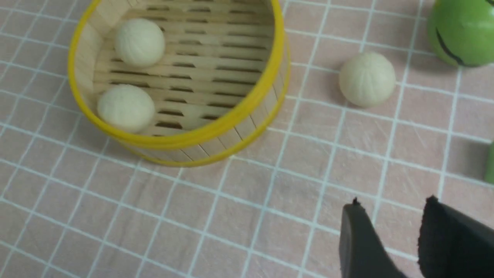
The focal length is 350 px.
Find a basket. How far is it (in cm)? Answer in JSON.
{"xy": [215, 85], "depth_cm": 35.9}
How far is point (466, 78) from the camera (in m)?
0.336
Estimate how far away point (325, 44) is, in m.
0.381
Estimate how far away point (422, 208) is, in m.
0.304
